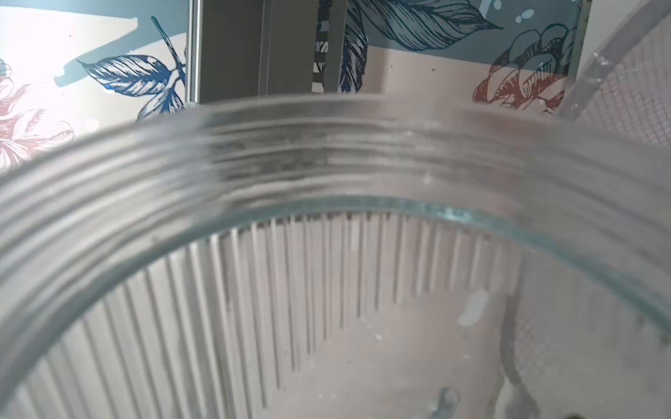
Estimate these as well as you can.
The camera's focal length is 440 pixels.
Question: Give me the direct distance from the point at [667, 38] to the point at [285, 14]. I need it in centimeters.
Answer: 20.8

Question: Find the depth of the point at [489, 52]. I need it in centimeters.
Answer: 52.8

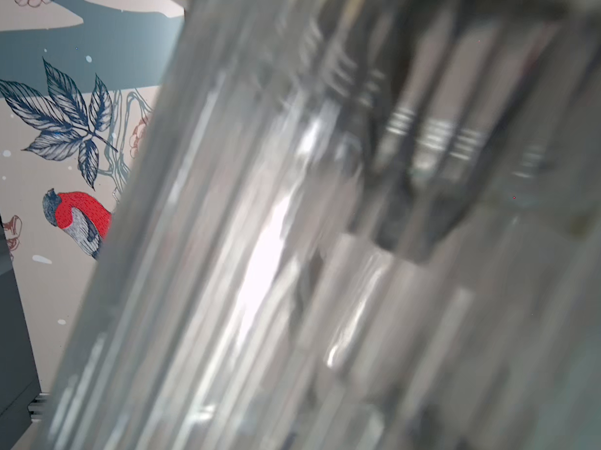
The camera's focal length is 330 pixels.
Question: Give me the direct distance from the point at [8, 162] to the point at [94, 30]. I need it in centimeters.
Answer: 26.3

Question: Find the depth of the point at [94, 30]. I need it in centimeters.
Answer: 47.5

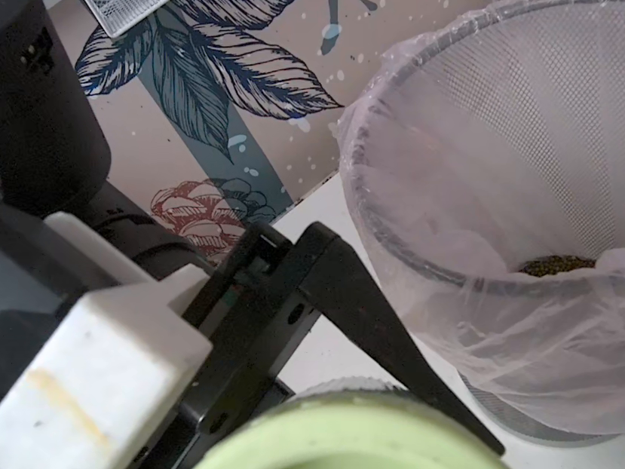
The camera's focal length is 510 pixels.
Question: Give me the direct distance from the point at [553, 202] to the point at [243, 82]. I need it in centimeters.
Answer: 44.1

Question: Find the depth of the point at [243, 82]. I need it in centimeters.
Answer: 72.6

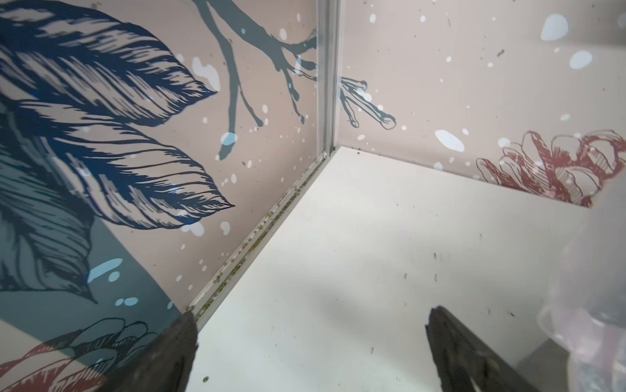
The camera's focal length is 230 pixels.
Question: Give me the direct distance from the point at [136, 275] to the point at [129, 260]. I need it in centimeters.
Answer: 2.2

Question: Find the depth of the point at [136, 275]. I need it in centimeters.
Answer: 25.6

